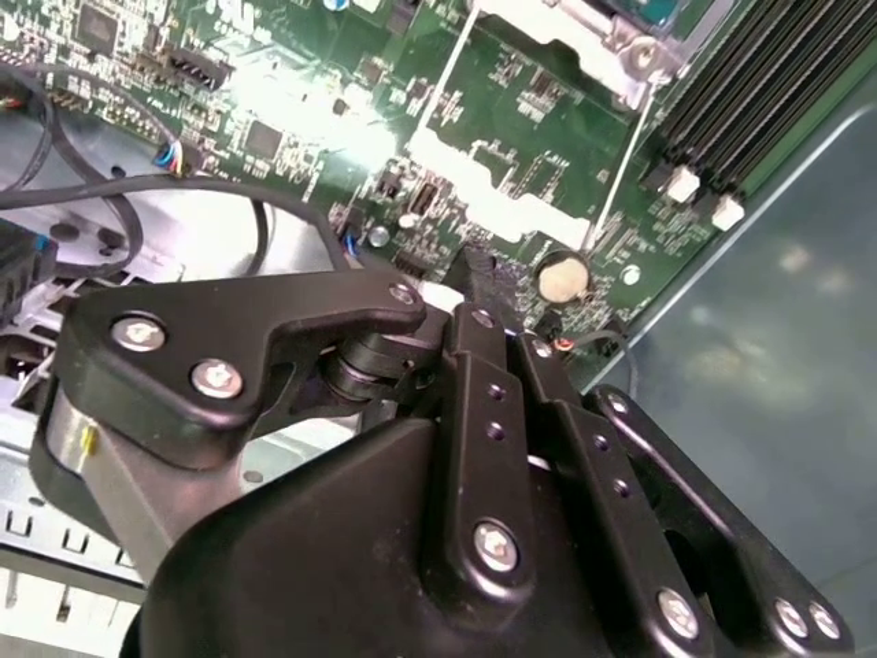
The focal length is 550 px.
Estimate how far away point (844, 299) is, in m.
0.15
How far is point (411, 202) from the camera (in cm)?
18.8
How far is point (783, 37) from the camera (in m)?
0.17
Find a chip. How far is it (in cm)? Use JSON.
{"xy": [96, 26], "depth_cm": 17.1}
